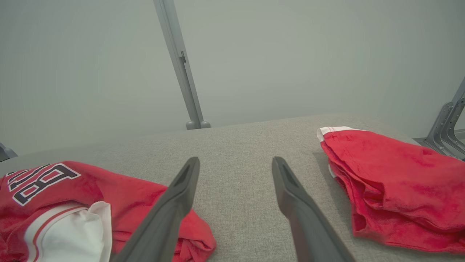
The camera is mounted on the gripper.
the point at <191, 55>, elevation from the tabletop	13 centimeters
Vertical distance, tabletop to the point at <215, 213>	0 centimeters
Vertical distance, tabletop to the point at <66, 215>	5 centimeters
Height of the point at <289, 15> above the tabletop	21 centimeters
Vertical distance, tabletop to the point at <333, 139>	4 centimeters
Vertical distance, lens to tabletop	19 centimeters
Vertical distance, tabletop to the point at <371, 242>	0 centimeters
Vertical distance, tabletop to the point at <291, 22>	19 centimeters
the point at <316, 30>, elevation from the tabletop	16 centimeters
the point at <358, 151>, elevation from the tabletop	4 centimeters
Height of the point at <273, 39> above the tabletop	15 centimeters
